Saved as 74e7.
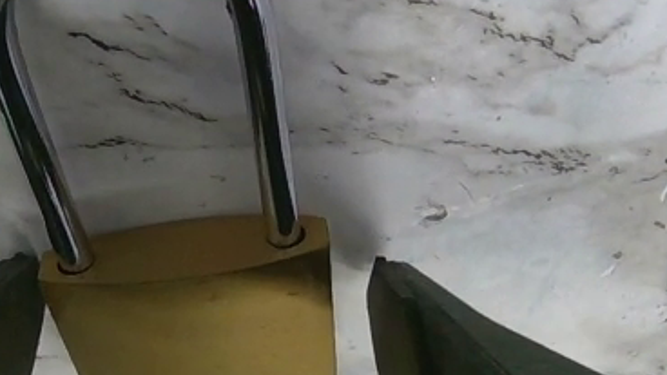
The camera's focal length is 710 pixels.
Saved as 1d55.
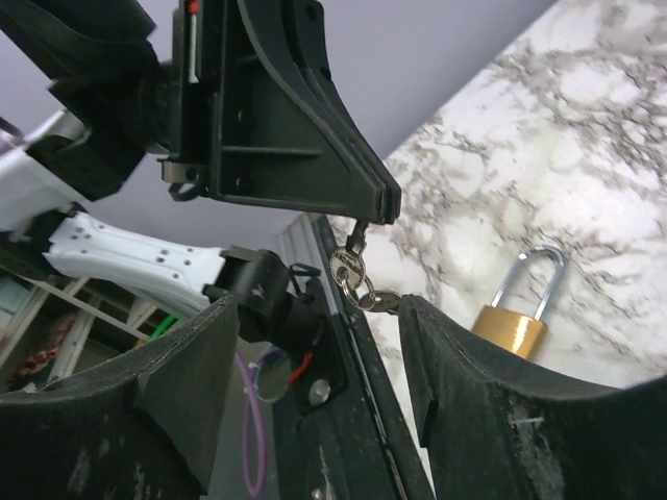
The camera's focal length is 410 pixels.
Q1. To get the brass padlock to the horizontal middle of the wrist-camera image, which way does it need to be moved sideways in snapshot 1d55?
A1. left

